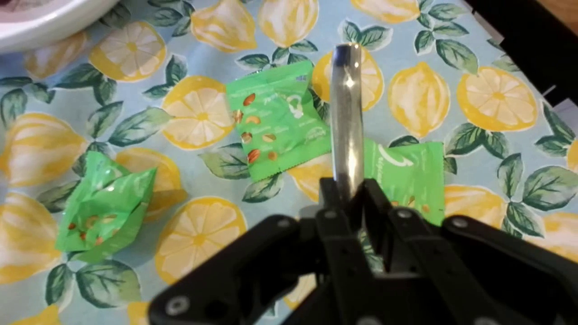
The real-world width of the metal spoon is close to 1.6 cm.
In real life, the metal spoon is about 7.7 cm long.
